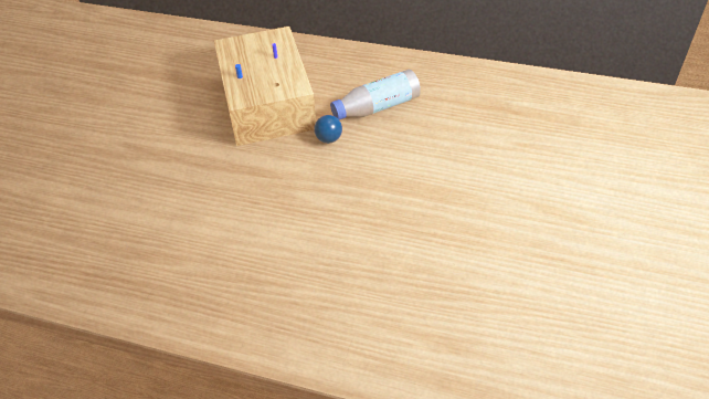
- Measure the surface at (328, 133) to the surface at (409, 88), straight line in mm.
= 153
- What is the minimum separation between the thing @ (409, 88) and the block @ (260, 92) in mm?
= 28
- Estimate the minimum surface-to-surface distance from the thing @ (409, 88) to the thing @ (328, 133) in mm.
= 7
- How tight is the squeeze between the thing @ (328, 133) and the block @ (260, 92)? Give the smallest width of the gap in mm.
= 9
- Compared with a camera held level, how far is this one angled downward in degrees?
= 49
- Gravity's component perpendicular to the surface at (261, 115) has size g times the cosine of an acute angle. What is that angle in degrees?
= 90
